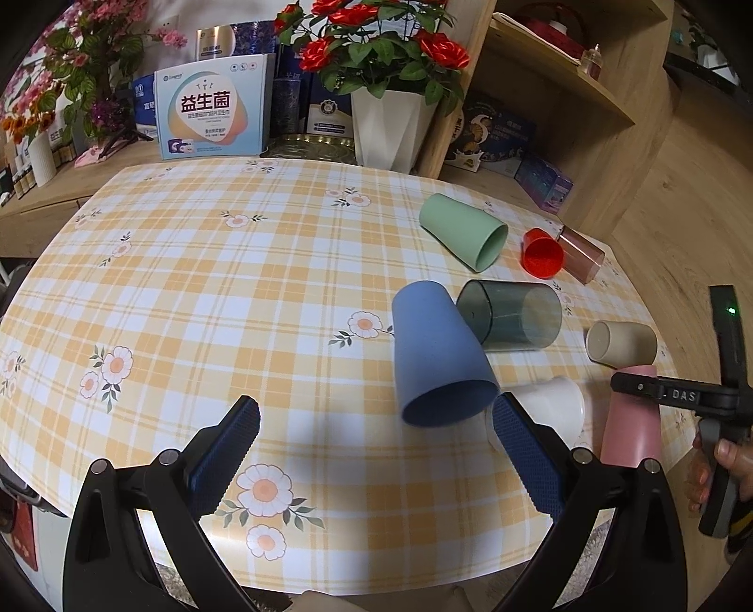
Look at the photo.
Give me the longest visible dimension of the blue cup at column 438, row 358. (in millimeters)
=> 120 mm
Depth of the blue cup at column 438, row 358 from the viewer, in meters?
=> 0.181 m
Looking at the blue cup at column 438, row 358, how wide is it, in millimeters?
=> 64 mm
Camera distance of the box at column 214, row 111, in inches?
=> 17.1 in
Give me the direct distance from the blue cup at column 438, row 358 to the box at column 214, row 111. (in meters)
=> 0.647 m
